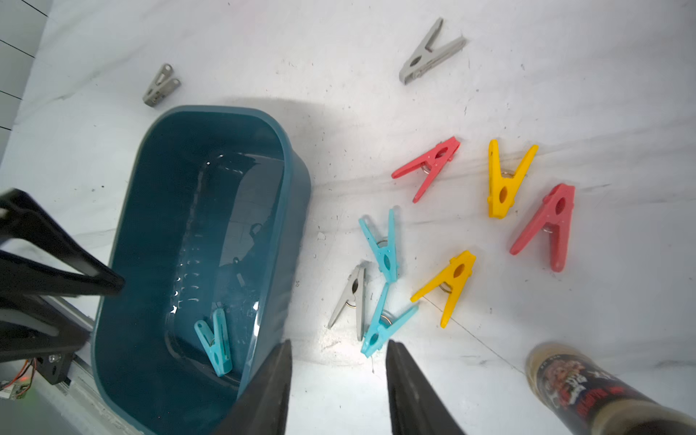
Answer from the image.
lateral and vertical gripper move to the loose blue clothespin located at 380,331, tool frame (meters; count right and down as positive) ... (0.031, 0.076)
